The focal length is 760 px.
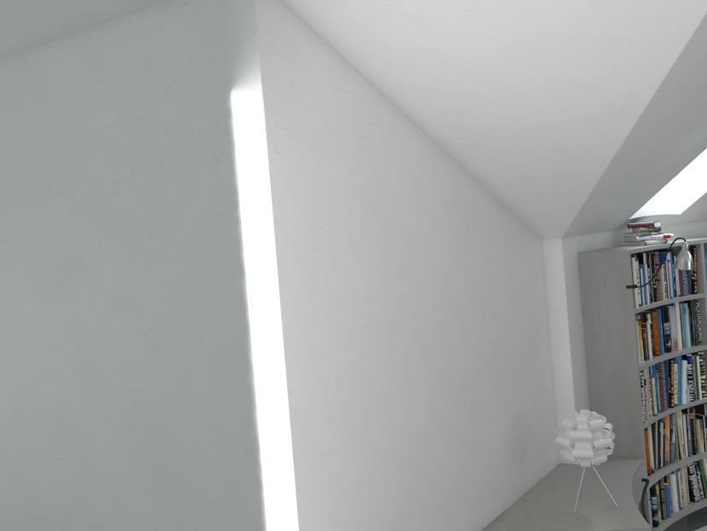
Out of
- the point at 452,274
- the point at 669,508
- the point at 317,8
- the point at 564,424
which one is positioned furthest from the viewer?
the point at 669,508

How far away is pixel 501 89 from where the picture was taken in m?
3.23

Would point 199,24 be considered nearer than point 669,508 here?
Yes

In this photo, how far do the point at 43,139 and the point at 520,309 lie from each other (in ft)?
9.19

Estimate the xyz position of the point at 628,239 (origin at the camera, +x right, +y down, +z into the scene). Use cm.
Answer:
(198, -18, 537)

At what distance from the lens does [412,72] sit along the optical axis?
3218 millimetres

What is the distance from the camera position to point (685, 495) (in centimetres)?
539

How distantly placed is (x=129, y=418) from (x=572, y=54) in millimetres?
2414

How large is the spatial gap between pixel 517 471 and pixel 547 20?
272 centimetres

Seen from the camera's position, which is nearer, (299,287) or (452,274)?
(299,287)

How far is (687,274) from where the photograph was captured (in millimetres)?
5483

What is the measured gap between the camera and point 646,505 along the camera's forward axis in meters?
4.94

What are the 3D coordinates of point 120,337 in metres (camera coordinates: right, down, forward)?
(-1.02, 0.31, 3.37)

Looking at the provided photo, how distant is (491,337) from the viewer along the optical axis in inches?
167

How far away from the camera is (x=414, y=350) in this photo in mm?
3562

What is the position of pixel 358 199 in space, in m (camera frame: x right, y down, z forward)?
(0.02, -0.29, 3.24)

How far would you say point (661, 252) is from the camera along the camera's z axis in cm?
542

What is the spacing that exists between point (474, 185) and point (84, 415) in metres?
2.29

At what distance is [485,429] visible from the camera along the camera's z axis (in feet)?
13.5

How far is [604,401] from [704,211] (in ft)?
5.85

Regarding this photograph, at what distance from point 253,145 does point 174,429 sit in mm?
1257

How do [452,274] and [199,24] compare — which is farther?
[452,274]

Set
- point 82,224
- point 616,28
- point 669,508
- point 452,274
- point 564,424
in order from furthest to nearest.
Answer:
point 669,508 → point 564,424 → point 452,274 → point 82,224 → point 616,28
